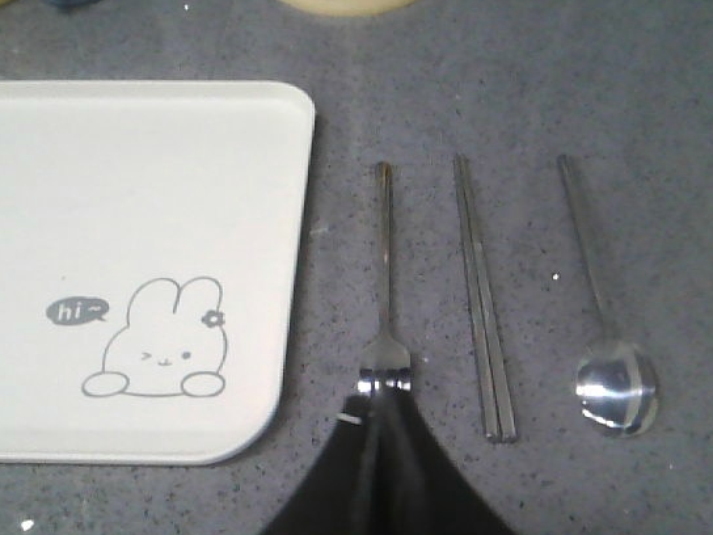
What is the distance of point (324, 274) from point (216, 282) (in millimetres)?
57

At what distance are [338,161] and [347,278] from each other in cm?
9.2

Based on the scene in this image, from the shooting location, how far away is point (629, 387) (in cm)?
30.0

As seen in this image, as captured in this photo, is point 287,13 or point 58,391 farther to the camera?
point 287,13

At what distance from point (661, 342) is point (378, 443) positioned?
265mm

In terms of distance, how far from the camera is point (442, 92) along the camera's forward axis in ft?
1.452

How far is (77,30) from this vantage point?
19.90 inches

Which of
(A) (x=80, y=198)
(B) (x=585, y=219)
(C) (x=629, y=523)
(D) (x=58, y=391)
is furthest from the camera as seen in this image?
(A) (x=80, y=198)

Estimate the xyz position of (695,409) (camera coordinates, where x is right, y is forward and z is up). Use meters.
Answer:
(0.154, 0.293, -0.065)

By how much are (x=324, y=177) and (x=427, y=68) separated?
0.129m

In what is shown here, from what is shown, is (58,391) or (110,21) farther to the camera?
(110,21)

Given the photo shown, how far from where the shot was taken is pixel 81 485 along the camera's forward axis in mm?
285

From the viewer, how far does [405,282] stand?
0.344m

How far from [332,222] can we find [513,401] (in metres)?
0.144

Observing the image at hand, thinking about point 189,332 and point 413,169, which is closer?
point 189,332

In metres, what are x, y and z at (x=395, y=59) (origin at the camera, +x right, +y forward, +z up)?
(0.028, 0.468, 0.150)

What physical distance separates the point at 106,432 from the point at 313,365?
0.321ft

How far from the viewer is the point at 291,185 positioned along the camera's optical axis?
389mm

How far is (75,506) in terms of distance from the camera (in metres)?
0.279

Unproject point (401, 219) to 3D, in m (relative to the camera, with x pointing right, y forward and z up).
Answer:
(0.026, 0.371, 0.028)

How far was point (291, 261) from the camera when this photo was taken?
344 mm

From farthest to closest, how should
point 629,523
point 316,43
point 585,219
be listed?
point 316,43 → point 585,219 → point 629,523

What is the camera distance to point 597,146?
40.3 cm
